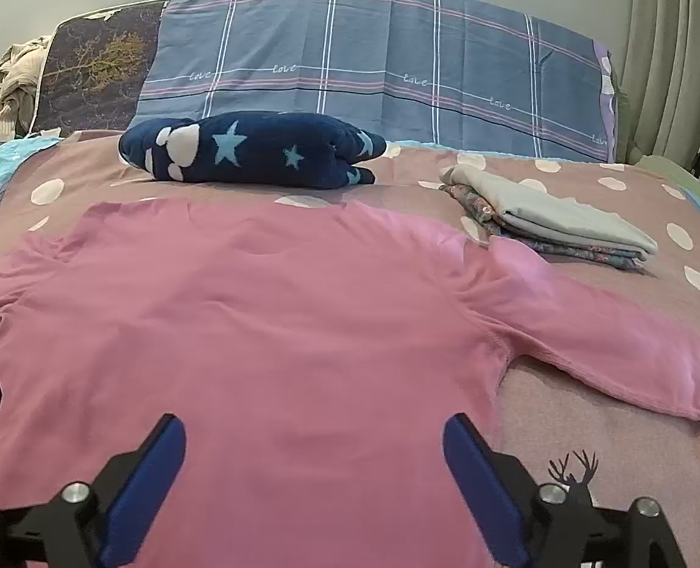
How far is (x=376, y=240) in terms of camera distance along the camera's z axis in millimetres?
354

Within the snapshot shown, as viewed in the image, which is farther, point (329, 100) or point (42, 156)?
point (329, 100)

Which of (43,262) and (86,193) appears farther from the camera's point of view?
(86,193)

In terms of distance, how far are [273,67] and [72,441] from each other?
1.01m

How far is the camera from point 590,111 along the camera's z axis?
3.022 ft

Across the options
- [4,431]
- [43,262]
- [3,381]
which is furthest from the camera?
[43,262]

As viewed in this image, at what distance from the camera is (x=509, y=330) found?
24.8cm

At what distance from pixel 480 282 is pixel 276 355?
17.8 centimetres

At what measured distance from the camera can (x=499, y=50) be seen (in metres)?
0.90

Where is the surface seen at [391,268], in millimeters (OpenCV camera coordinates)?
(35, -14, 319)

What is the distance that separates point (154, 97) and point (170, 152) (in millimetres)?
656

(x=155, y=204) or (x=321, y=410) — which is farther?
(x=155, y=204)

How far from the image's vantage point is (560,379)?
235 mm

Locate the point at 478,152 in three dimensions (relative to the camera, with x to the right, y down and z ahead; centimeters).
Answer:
(33.1, -33.8, 87.7)

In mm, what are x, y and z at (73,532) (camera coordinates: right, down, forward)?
(-53, 47, 45)

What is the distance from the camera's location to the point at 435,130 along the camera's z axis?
2.983 ft

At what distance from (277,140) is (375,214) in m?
0.14

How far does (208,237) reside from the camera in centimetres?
34.1

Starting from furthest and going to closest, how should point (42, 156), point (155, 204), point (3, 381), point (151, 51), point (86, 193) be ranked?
point (151, 51)
point (42, 156)
point (86, 193)
point (155, 204)
point (3, 381)

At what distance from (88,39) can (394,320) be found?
1.38 metres

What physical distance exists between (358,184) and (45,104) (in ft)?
3.94

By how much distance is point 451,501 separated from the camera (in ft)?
0.55

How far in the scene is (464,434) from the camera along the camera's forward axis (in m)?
0.10
